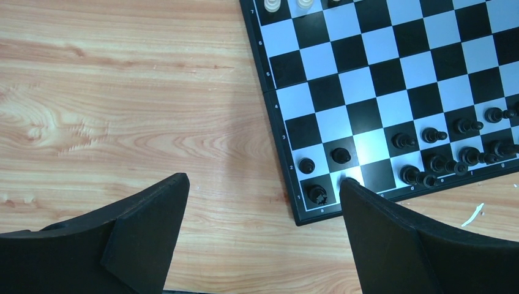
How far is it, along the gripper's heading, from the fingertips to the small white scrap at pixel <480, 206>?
Looking down the gripper's axis, the fingertips are behind the small white scrap at pixel <480, 206> by 5.8 centimetres.
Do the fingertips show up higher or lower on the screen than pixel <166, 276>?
The fingertips are higher in the 2D image.
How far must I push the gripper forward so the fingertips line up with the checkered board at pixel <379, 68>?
Along where the gripper points, the separation between its tips and the checkered board at pixel <379, 68> is 15.0 centimetres.
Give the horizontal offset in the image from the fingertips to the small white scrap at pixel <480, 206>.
Centering the tool tip on the small white scrap at pixel <480, 206> calls for a sideways translation of 23.6 centimetres to the right.
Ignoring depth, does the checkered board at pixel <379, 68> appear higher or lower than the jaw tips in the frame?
The checkered board at pixel <379, 68> is higher in the frame.
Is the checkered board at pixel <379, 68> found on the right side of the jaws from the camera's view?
yes
